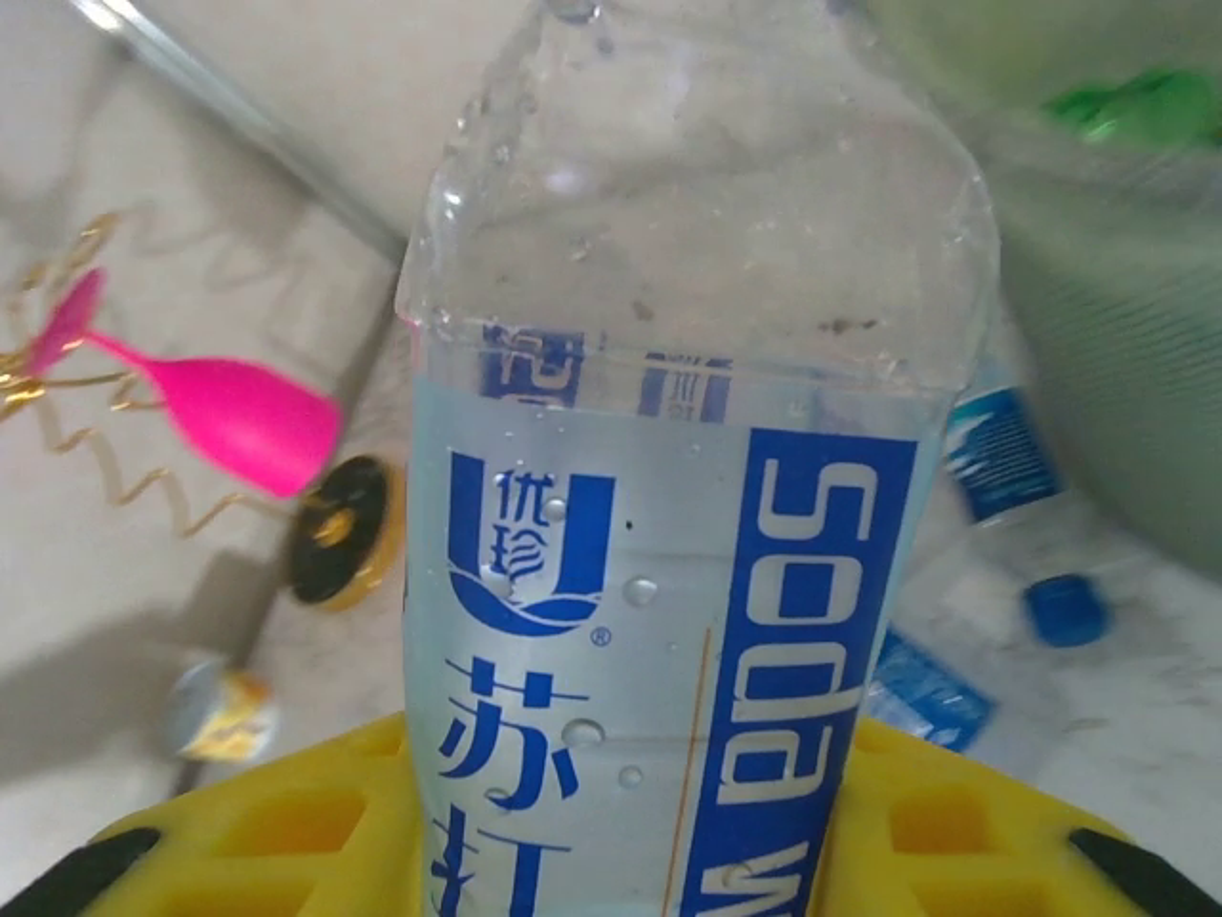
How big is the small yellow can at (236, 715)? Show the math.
Real span ≈ 9.4 cm
Edge pixels: (170, 702), (276, 724)
Apparent span = sqrt((276 - 170)^2 + (724 - 702)^2) = 108 px
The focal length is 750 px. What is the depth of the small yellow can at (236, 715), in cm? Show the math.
Distance from the camera = focal length * real span / apparent span = 750 * 9.4 / 108 = 65.3 cm
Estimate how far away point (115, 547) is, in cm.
69.5
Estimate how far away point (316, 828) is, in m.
0.071
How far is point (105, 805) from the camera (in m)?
0.690
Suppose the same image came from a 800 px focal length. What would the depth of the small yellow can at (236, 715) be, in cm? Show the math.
Distance from the camera = focal length * real span / apparent span = 800 * 9.4 / 108 = 69.6 cm
